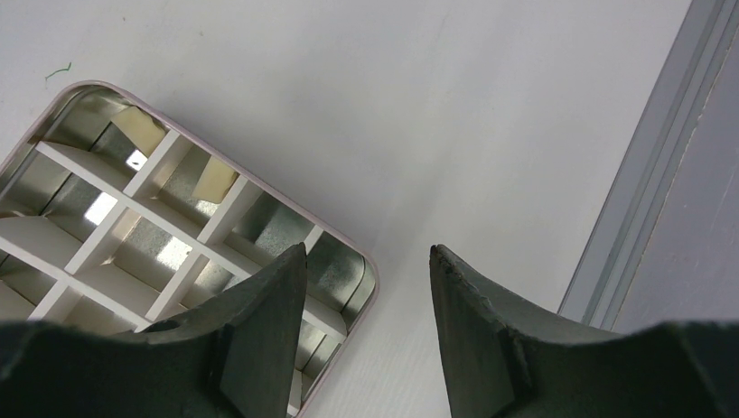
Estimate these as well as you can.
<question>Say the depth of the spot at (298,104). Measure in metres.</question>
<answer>0.254 metres</answer>
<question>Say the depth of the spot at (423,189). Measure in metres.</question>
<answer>0.270 metres</answer>
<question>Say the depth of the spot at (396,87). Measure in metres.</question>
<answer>0.266 metres</answer>
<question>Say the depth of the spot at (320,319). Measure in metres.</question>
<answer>0.208 metres</answer>
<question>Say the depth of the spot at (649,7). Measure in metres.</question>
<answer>0.302 metres</answer>
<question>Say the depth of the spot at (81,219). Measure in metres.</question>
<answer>0.229 metres</answer>
